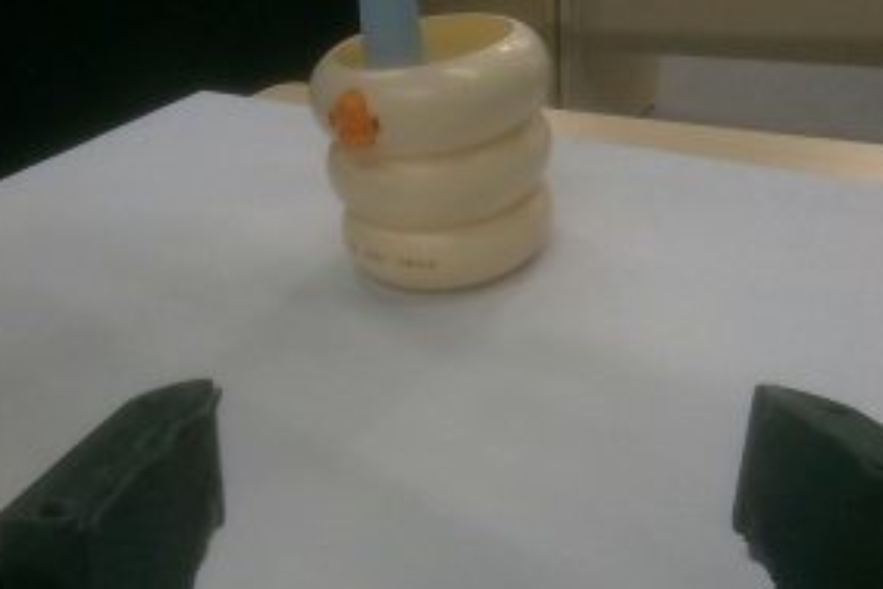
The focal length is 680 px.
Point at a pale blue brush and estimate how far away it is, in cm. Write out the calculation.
Location: (399, 48)
Edges: (361, 31), (421, 31)
Apparent span = 421 − 361 = 60 px
True span ≈ 2.5 cm
Depth = focal length × true span / apparent span = 680 × 2.5 / 60 = 28.3 cm
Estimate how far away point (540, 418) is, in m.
0.247
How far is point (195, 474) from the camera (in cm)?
8.8
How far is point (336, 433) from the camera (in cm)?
25.5
